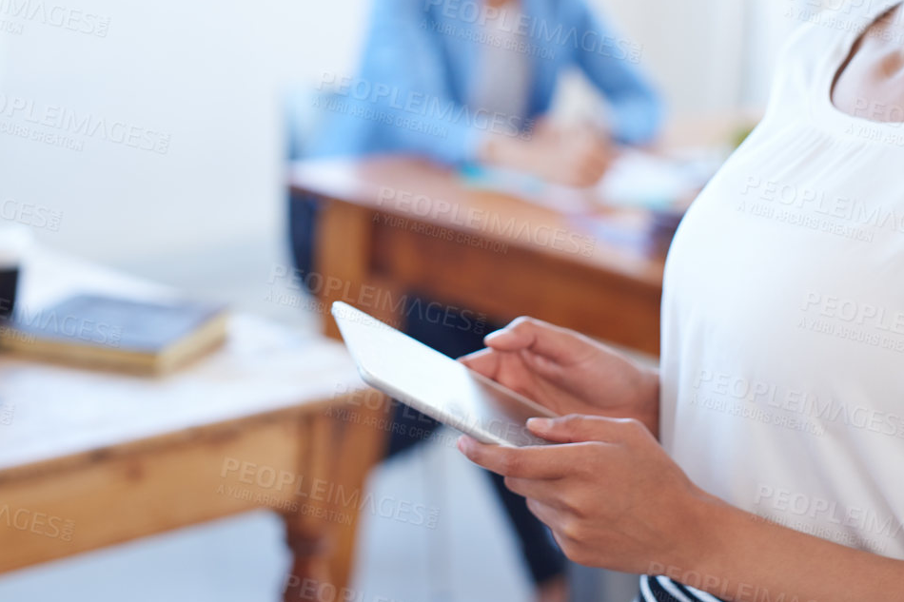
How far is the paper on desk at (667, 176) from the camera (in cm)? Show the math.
Edge pixels: (596, 192), (723, 156)
Real size ≈ 23.3 cm
Apparent size = sqrt((723 - 596)^2 + (192 - 156)^2) = 132 px
Focal length ≈ 1550 px
Distance = focal length * real size / apparent size = 1550 * 23.3 / 132 = 273.6 cm
